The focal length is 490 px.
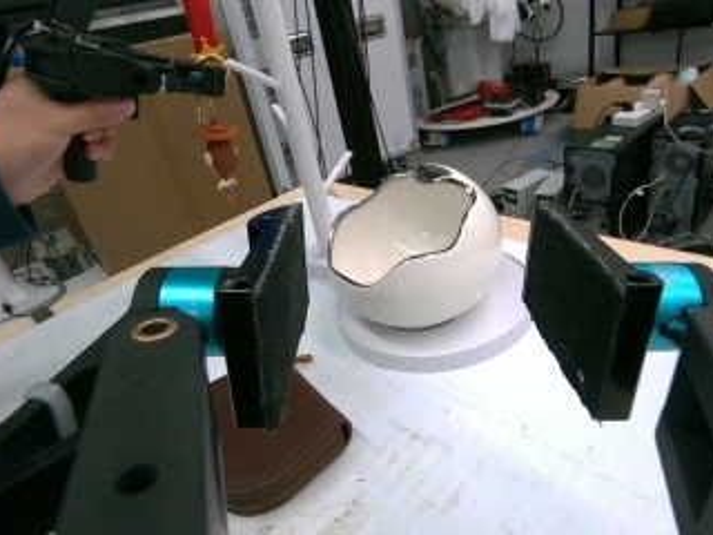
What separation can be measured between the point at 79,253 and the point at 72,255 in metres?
0.03

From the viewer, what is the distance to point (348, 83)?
148.5cm

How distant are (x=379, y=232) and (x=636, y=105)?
1575 mm

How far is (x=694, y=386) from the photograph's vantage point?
72 millimetres

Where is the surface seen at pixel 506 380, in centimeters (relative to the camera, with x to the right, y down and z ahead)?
(10.3, 7.7, 32.4)

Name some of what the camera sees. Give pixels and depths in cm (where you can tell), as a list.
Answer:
- pouch [286,444]: 28.5 cm
- white egg-shaped bowl [420,253]

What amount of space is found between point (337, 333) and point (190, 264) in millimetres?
273

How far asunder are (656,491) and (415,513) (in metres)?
0.12

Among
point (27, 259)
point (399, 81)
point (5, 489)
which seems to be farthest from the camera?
point (399, 81)

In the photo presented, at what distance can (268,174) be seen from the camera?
86.65 inches

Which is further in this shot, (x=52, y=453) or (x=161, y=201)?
(x=161, y=201)

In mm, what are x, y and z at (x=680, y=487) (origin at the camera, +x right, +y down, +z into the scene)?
(50, 34, 72)

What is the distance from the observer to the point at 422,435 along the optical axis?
30.1 centimetres

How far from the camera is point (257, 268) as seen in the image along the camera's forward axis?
0.285 ft

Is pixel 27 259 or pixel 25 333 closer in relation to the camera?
pixel 25 333

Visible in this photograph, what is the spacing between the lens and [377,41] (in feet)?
7.75

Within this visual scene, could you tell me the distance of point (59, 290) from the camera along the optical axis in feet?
6.62

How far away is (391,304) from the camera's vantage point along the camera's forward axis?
0.34 meters
